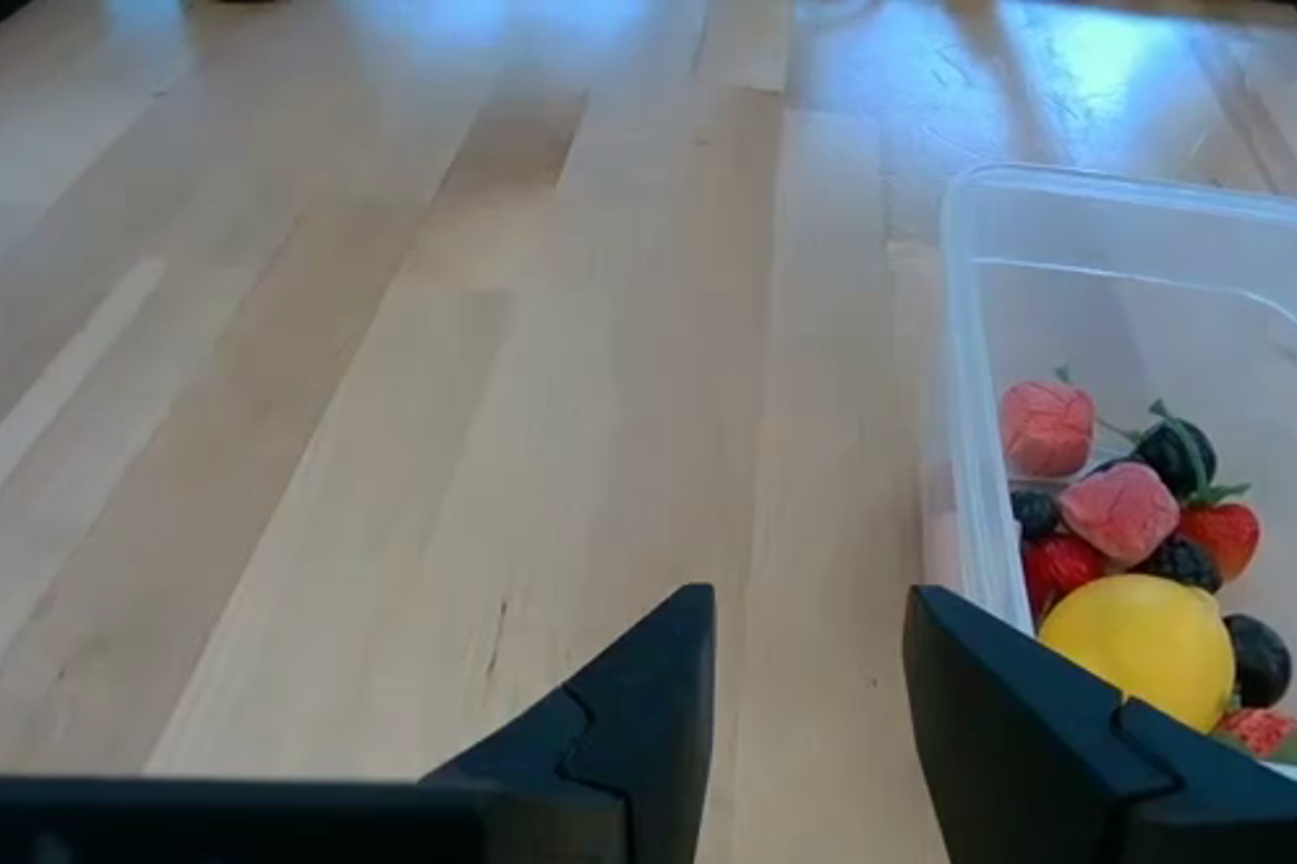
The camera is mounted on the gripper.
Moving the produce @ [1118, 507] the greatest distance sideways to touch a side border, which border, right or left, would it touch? left
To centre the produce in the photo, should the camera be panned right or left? right
